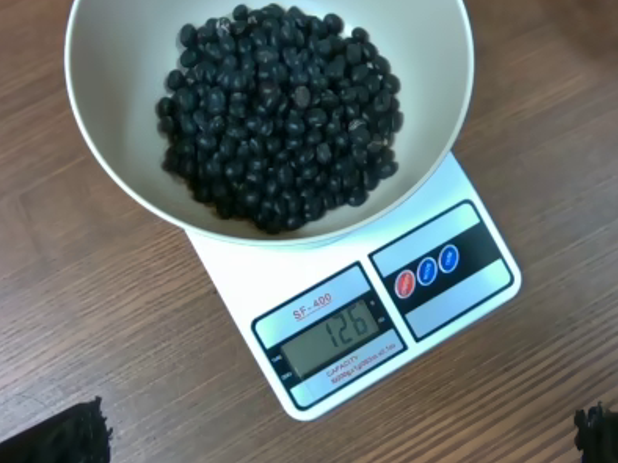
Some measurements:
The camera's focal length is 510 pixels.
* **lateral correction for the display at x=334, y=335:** left
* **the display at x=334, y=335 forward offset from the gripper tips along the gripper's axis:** 0.158 m
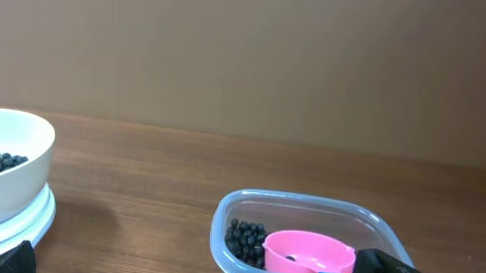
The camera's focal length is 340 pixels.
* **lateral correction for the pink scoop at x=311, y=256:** right
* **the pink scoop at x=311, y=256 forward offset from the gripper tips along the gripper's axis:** 0.166 m
